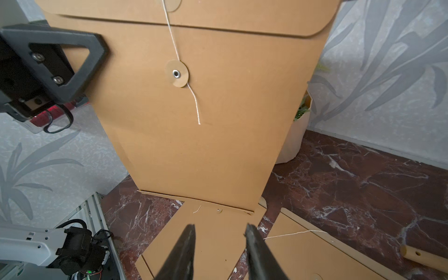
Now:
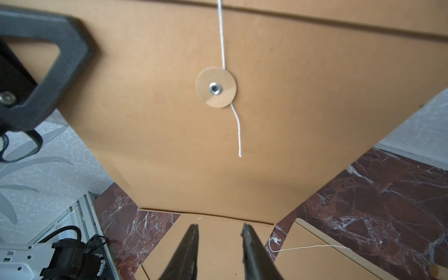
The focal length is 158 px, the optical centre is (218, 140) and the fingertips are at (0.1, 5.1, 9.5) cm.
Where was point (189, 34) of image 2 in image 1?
[157, 41]
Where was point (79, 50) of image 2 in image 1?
[99, 51]
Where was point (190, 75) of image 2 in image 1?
[160, 65]
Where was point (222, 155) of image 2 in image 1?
[192, 129]
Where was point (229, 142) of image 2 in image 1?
[193, 116]
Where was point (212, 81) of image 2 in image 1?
[173, 68]
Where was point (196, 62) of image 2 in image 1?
[163, 57]
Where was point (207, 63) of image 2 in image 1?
[169, 58]
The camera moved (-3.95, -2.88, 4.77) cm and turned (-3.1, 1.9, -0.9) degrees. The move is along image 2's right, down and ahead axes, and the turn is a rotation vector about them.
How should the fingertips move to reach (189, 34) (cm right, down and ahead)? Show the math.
Same point in image 1: (157, 41)
Lens distortion: small
With the camera's turn undone = (157, 41) rotated by (3.1, -1.9, 0.9) degrees = (150, 26)
Shift in x = 150 - 189 = -39 px
Pixels from centre = 150 - 218 = -68 px
Depth = (focal length * move right - pixels from centre * move ahead) / shift = (158 * (-3.95) - (-68) * 4.77) / (-39) = (-624.1 - (-324.36)) / (-39) = -299.74 / (-39) = 7.7 cm
Right of the camera ~ -1.4 cm
Down from the camera ~ -4.8 cm
Offset = (right, down, depth) - fingertips = (-1.4, -4.8, 7.7) - (0.1, 5.1, 9.5) = (-1.5, -9.9, -1.8) cm
If I closed now, would that point be between the fingertips? no
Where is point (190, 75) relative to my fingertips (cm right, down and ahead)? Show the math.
Same point in image 1: (160, 65)
Lens distortion: small
With the camera's turn undone = (160, 65) rotated by (3.1, -1.9, 0.9) degrees = (154, 52)
Shift in x = 154 - 190 = -36 px
Pixels from centre = 154 - 218 = -64 px
Depth = (focal length * move right - pixels from centre * move ahead) / shift = (158 * (-3.95) - (-64) * 4.77) / (-36) = (-624.1 - (-305.28)) / (-36) = -318.82 / (-36) = 8.9 cm
Right of the camera = (x - centre x) * depth / focal length = (190 - 218) * 8.9 / 158 = -1.6 cm
Down from the camera = (y - centre y) * depth / focal length = (75 - 140) * 8.9 / 158 = -3.7 cm
Offset = (right, down, depth) - fingertips = (-1.6, -3.7, 8.9) - (0.1, 5.1, 9.5) = (-1.7, -8.8, -0.6) cm
If I closed now, would that point be between the fingertips? no
